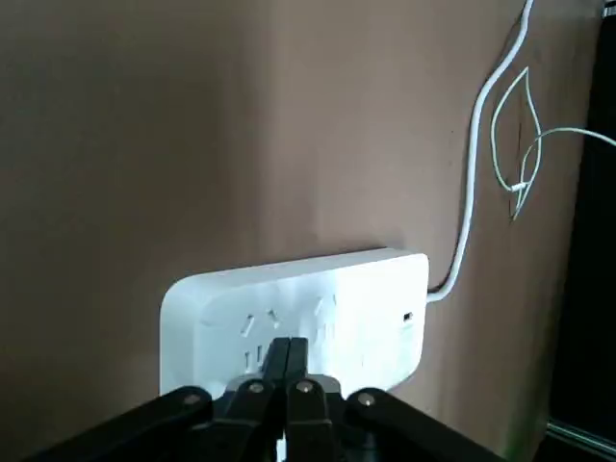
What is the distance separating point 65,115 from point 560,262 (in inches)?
41.29

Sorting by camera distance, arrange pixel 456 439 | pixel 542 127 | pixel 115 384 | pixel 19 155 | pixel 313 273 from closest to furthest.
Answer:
pixel 456 439, pixel 19 155, pixel 115 384, pixel 313 273, pixel 542 127

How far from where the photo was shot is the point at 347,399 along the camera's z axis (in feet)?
0.36

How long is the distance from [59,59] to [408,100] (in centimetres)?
22.2

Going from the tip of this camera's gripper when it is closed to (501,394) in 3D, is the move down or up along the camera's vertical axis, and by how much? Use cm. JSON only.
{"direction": "down", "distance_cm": 20.7}

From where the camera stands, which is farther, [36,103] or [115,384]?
[115,384]

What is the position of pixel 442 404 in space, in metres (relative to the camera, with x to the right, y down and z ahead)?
(0.142, 0.180, 0.397)

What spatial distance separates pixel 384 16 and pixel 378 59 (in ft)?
0.09

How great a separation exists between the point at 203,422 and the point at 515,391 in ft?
2.49

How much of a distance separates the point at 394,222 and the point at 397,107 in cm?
8.2

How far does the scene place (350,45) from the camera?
8.50 inches

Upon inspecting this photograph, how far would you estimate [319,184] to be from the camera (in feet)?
0.69

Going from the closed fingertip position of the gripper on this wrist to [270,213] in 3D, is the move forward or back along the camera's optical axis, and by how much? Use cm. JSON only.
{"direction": "forward", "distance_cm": 2.9}

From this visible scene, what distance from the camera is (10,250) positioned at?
109 millimetres

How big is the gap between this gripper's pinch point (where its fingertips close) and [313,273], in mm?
40

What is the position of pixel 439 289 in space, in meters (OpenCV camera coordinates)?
(0.122, 0.050, 0.351)

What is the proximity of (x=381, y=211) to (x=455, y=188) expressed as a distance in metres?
0.13

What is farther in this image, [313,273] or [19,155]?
[313,273]

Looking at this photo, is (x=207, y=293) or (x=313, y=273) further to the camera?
(x=313, y=273)

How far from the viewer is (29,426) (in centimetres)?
11.8

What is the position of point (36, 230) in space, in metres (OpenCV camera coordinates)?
(-0.084, -0.002, 0.114)

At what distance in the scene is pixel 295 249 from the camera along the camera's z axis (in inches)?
7.92

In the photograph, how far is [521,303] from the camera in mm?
628

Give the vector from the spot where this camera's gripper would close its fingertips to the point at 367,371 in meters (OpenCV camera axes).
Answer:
(0.042, 0.027, 0.060)

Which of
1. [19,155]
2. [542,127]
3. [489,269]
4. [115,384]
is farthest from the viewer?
[542,127]

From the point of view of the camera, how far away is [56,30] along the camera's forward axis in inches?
4.39

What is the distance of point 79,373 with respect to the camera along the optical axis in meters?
0.13
